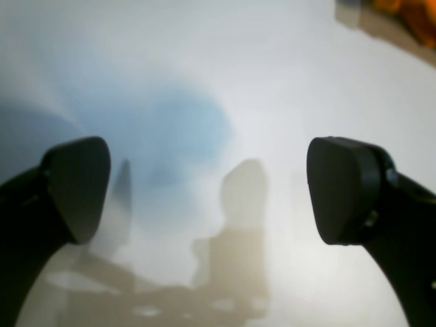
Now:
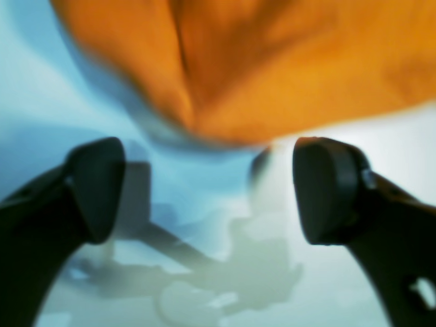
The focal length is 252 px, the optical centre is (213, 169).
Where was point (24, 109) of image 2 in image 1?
[201, 141]
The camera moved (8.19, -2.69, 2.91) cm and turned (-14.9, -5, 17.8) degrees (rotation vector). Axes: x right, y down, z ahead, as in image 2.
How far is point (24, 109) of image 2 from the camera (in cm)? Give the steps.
Same point in image 1: (201, 141)
Lens distortion: small
With the camera's turn undone = (201, 141) rotated by (14.9, 5, -17.8) degrees = (204, 74)
Disparity in x = 204 − 24 = 180 px
Pixels from centre = 204 − 213 = -9 px
Depth = (focal length × move right − pixels from centre × move ahead) ÷ disparity = (252 × 8.19 − (-9) × 2.91) ÷ 180 = (2063.88 − (-26.19)) ÷ 180 = 2090.07 ÷ 180 = 11.6 cm
